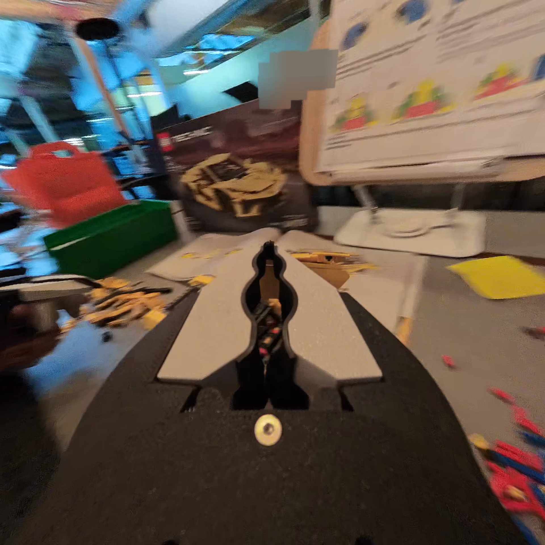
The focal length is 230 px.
Question: What's the range from the camera to the spot at [179, 92]? Answer in inches.
Answer: 193 inches

Question: camera distance: the spot at [394, 389] less than the spot at [65, 298]? (yes/no)
Answer: Yes

Question: Assess if the spot at [500, 338] is at a larger distance from the camera than the spot at [157, 137]. (yes/no)
Answer: No

Question: Distance between the spot at [18, 489] and the spot at [179, 92] please
Answer in inches.
Answer: 254 inches

Question: Tell me the distance from the viewpoint to the spot at [18, 489]. Answer in inches.
Answer: 8 inches

Question: Less than 0.7 inches between the lens and the spot at [297, 509]? (yes/no)
Answer: No

